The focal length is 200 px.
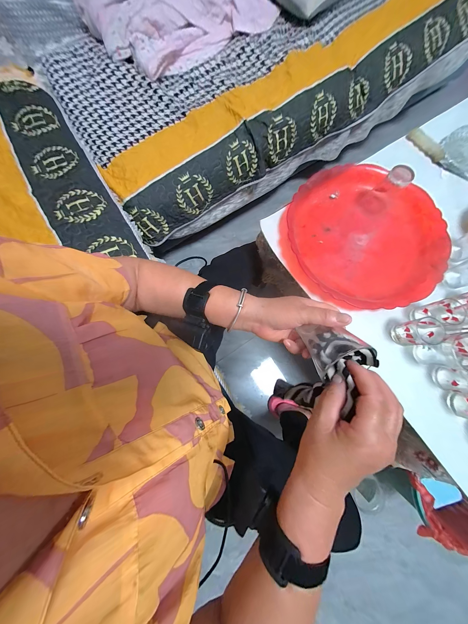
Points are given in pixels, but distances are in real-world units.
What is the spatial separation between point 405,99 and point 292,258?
1288 mm

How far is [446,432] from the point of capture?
1.224ft

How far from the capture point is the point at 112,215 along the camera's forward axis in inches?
23.73

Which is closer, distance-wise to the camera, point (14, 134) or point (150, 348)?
point (150, 348)

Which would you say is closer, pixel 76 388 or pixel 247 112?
pixel 76 388

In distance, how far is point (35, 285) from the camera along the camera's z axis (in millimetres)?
161

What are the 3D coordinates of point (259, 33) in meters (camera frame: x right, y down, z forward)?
(0.100, -1.117, 0.789)

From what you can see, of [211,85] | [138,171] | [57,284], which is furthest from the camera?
[211,85]

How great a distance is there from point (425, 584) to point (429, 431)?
96.9 cm

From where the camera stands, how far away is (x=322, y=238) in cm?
46.2

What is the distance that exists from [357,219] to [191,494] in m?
0.602

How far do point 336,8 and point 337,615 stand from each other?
8.019 feet

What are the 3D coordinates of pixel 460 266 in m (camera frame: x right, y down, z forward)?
(0.507, -0.102, 0.439)

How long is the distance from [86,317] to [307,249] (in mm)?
432

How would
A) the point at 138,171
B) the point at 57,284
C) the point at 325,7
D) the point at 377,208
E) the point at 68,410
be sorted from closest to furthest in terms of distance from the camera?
the point at 68,410
the point at 57,284
the point at 377,208
the point at 138,171
the point at 325,7

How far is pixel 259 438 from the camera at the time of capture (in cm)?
46.3

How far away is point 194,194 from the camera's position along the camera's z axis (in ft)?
2.187

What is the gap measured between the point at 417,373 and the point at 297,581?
0.407m

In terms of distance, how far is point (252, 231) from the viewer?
1017mm

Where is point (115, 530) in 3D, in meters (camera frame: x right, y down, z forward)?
(-0.083, 0.154, 0.139)

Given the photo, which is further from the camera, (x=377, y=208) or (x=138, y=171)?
(x=138, y=171)

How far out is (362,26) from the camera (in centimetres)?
77.9

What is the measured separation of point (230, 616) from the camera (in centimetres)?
21.0
